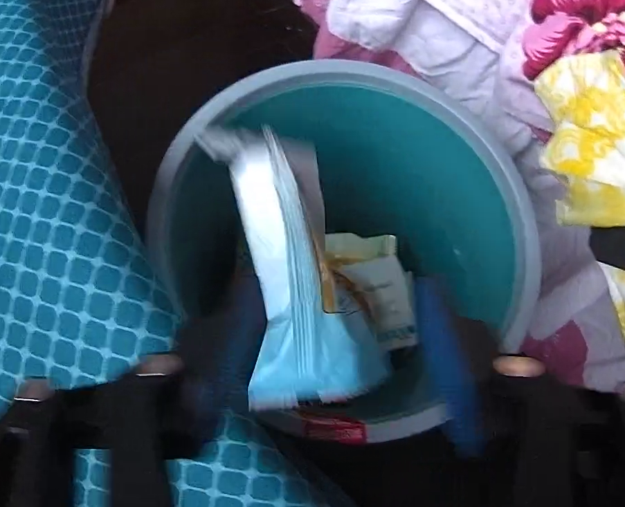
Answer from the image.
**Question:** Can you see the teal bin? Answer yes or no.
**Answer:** yes

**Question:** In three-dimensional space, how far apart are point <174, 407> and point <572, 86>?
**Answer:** 16.2cm

